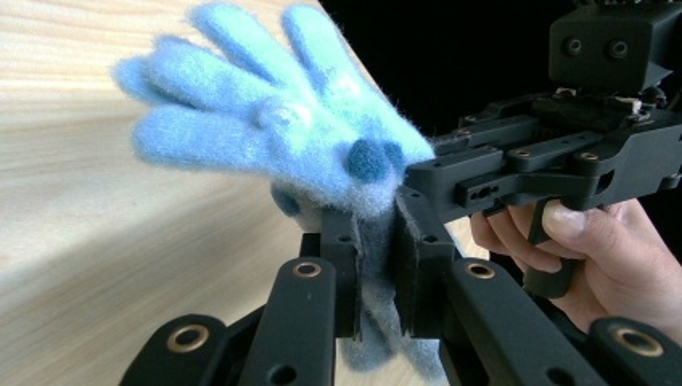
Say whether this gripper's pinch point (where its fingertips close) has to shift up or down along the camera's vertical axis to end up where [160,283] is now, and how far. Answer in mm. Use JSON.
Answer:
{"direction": "down", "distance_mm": 35}

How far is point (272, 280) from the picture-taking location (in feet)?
0.684

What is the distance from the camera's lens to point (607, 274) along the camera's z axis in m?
0.175

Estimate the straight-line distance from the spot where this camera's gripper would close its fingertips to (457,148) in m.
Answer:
0.065

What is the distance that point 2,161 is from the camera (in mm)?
143

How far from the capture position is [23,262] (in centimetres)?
13.2

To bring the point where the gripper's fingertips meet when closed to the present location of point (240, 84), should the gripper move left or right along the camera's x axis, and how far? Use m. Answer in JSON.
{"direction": "left", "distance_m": 0.035}

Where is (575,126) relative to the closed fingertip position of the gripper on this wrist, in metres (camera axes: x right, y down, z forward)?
(0.094, -0.037, 0.039)

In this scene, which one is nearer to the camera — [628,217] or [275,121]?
[275,121]

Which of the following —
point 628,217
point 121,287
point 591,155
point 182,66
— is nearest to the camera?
point 182,66

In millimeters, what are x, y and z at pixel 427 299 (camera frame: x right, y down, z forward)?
(18, 22, 72)

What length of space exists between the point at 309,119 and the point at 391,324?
0.057m

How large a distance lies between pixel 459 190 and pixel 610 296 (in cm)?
13.6

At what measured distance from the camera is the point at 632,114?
14.8 centimetres

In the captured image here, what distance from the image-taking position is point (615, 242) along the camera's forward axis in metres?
0.156

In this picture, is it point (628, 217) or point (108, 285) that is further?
point (628, 217)

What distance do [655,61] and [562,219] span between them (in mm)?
77

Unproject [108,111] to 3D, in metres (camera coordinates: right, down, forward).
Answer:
(-0.125, -0.044, 0.187)

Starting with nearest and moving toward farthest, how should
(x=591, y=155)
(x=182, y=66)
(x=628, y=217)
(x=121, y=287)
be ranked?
(x=182, y=66), (x=591, y=155), (x=121, y=287), (x=628, y=217)

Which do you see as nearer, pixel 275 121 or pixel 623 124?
pixel 275 121

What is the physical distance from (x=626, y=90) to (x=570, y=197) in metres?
0.063

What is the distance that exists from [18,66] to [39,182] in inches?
2.49

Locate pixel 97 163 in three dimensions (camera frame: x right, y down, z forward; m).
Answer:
(-0.119, -0.015, 0.169)

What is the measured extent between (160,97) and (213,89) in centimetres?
1.4

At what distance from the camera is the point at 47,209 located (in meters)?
0.145

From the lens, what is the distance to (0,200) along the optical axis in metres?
0.136

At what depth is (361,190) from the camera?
0.294 feet
